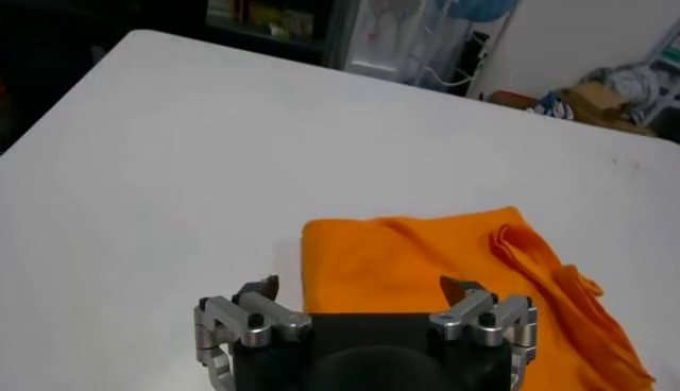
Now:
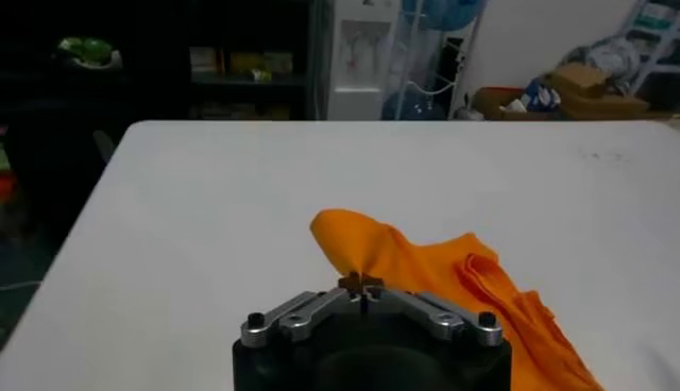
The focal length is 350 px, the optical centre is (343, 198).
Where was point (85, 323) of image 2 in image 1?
[42, 212]
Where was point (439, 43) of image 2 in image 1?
[464, 36]
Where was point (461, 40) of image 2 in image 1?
[487, 37]
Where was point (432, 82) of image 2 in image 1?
[451, 73]
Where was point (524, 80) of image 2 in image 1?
[540, 90]
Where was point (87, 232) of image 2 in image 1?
[63, 122]
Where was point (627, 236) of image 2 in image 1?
[643, 241]
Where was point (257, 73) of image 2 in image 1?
[275, 29]
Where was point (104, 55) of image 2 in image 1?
out of view
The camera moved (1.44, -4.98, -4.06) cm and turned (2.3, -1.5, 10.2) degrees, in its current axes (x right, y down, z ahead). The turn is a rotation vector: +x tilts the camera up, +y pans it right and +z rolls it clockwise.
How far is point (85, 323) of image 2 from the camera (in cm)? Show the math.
Same point in image 1: (42, 212)
Lens distortion: small
Without the rotation = (42, 212) rotated by (-2.3, 1.5, -10.2) degrees = (64, 277)
Parallax in y = 277 − 323 = -46 px
Pixels from centre = 277 − 198 = 79 px
Depth = (focal length × move down − pixels from centre × move ahead) / parallax = (350 × (-4.98) − 79 × (-4.06)) / (-46) = (-1743 − (-320.74)) / (-46) = -1422.26 / (-46) = 30.9 cm
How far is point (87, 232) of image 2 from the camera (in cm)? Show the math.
Same point in image 1: (63, 122)
Lens distortion: small
Without the rotation = (63, 122) rotated by (-2.3, 1.5, -10.2) degrees = (72, 186)
Parallax in y = 186 − 232 = -46 px
Pixels from centre = 186 − 198 = -12 px
Depth = (focal length × move down − pixels from centre × move ahead) / parallax = (350 × (-4.98) − (-12) × (-4.06)) / (-46) = (-1743 − 48.72) / (-46) = -1791.72 / (-46) = 39.0 cm
